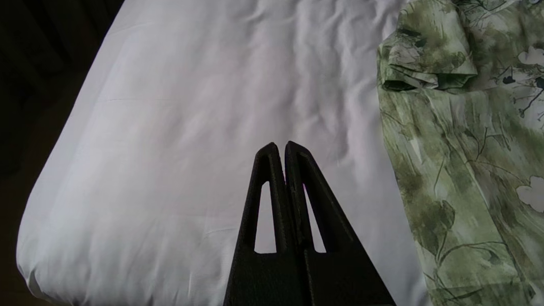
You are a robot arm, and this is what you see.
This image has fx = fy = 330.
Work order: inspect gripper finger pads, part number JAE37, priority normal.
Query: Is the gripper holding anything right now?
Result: No, it doesn't appear to be holding anything.
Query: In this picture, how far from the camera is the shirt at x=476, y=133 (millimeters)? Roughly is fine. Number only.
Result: 378
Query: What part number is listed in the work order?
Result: JAE37
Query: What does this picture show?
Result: A dark gripper points over a white, bed-like surface with a green patterned piece of fabric lying on the right.
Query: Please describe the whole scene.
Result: A white, slightly wrinkled cloth covers a soft surface that looks like a bed. On the right lies a green and white garment or cloth with a leafy print, and the black fingers of a gripper reach in from the bottom. The area beyond the left edge of the surface is very dark.
